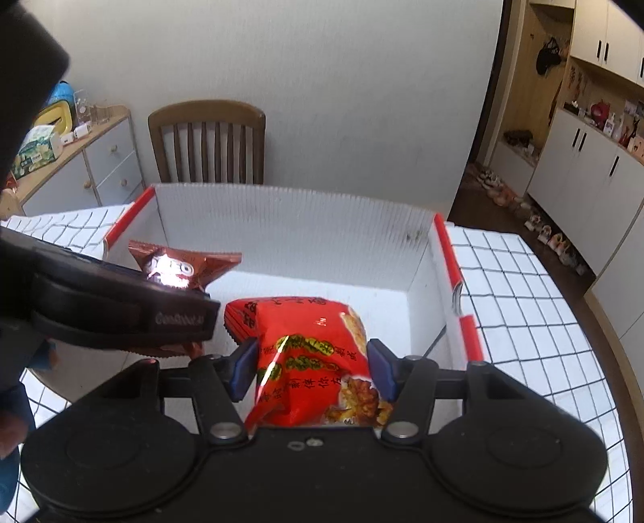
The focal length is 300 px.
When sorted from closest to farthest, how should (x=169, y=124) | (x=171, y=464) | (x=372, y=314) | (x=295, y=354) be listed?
(x=171, y=464) → (x=295, y=354) → (x=372, y=314) → (x=169, y=124)

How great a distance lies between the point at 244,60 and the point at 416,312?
2.922ft

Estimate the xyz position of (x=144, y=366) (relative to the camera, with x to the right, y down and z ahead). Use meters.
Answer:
(-0.055, 0.030, 0.082)

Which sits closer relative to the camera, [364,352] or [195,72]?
[364,352]

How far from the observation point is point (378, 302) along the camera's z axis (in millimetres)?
302

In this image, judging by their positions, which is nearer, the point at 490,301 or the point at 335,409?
the point at 335,409

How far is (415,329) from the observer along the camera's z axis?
26.4 cm

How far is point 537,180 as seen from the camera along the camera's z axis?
174.5 centimetres

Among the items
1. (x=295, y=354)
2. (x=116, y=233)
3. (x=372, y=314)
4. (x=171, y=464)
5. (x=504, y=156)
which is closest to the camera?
(x=171, y=464)

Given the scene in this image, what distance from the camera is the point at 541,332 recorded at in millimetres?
284

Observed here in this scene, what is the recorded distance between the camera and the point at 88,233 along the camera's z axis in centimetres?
35.2

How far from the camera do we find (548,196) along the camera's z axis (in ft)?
5.425

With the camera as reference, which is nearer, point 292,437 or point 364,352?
point 292,437

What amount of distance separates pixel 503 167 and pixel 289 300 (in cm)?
278.1

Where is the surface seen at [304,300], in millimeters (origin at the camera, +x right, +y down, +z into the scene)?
(-6, 13, 148)

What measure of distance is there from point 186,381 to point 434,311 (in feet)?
0.625

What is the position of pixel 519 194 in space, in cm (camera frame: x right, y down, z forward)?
(166.3, -64.8, 198.3)

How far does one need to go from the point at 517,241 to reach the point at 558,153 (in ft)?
6.284

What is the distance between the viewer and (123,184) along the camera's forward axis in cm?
82.6

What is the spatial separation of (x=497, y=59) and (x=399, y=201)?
2118 millimetres

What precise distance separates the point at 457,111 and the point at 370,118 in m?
0.322

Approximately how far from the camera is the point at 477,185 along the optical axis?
219.7cm

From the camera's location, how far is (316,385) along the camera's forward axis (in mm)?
123
